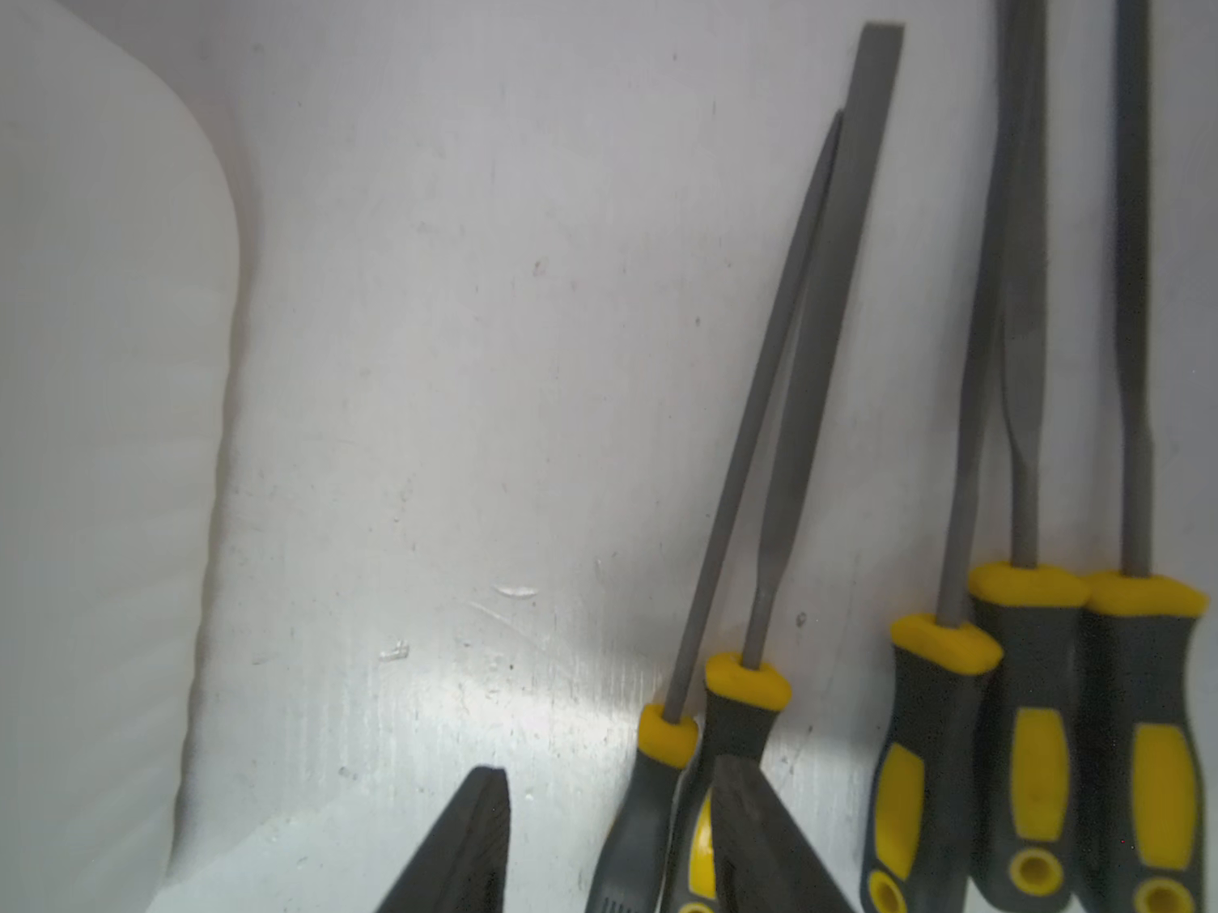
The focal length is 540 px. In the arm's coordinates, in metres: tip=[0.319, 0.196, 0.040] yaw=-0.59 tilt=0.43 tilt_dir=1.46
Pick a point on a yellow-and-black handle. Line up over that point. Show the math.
Yellow-and-black handle: at (948, 658)
Where the gripper would land: (587, 696)
Gap right in the image: about 0.066 m
Gap up in the image: about 0.019 m
Image right, in the arm's axes = (cos(yaw), sin(yaw)) = (cos(-0.59), sin(-0.59)) = (0.831, -0.556)
Image up, in the arm's axes = (-sin(yaw), cos(yaw)) = (0.556, 0.831)
Move = gap right * image right + gap up * image up = 0.066 * (0.831, -0.556) + 0.019 * (0.556, 0.831) = (0.065, -0.021) m
Target = tip + move = (0.319, 0.196) + (0.065, -0.021) = (0.384, 0.175) m
Distance to move = sqrt(0.065^2 + (-0.021)^2) = 0.068 m
Lined up before the move (within 0.02 m)? 0.068 >= 0.02, so no
